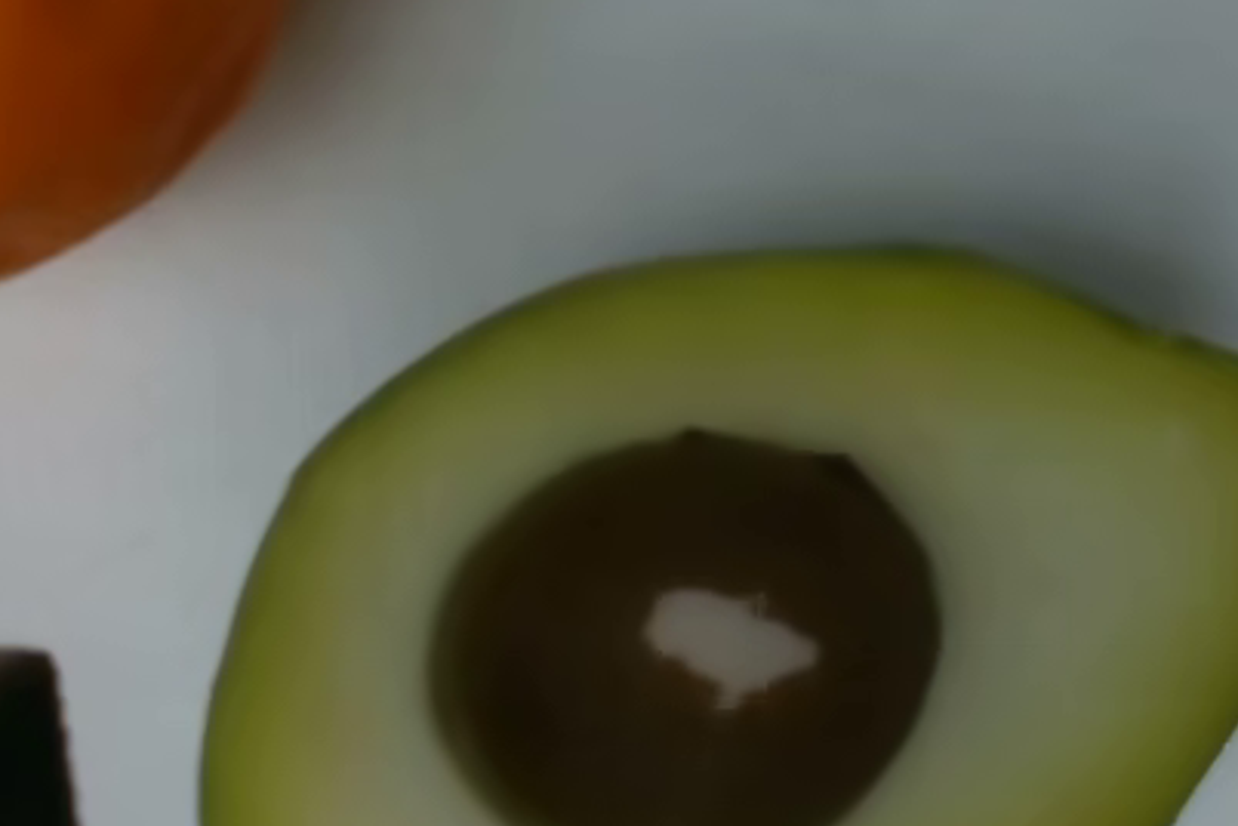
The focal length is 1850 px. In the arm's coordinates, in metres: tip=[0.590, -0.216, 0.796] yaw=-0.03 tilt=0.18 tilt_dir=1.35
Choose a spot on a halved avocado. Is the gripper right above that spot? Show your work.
Halved avocado: pixel (765, 630)
Going straight down, the gripper lands at: (808, 614)
Gap right in the image ≈ -0.004 m
Gap up in the image ≈ -0.001 m
Image right, in the arm's axes = (cos(yaw), sin(yaw)) = (cos(-0.03), sin(-0.03)) = (1.000, -0.030)
Image up, in the arm's axes = (-sin(yaw), cos(yaw)) = (0.030, 1.000)
Move = gap right · image right + gap up · image up = -0.004 · (1.000, -0.030) + (-0.001) · (0.030, 1.000) = (-0.004, -0.001) m
New position = tip + move = (0.590, -0.216) + (-0.004, -0.001) = (0.586, -0.217) m
Distance to move = √((-0.004)² + (-0.001)²) = 0.004 m
Lined up (within 0.02 m)? 0.004 < 0.02, so yes
